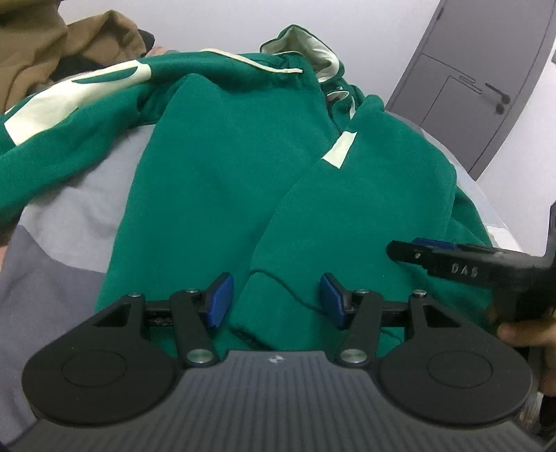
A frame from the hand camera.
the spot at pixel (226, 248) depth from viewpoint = 18 centimeters
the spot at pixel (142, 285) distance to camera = 14 centimeters
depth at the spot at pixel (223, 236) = 19 centimeters
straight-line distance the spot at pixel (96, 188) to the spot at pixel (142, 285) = 11 centimeters
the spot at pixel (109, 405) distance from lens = 4 centimeters
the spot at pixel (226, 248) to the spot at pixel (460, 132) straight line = 143 centimeters
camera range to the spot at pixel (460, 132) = 107 centimeters
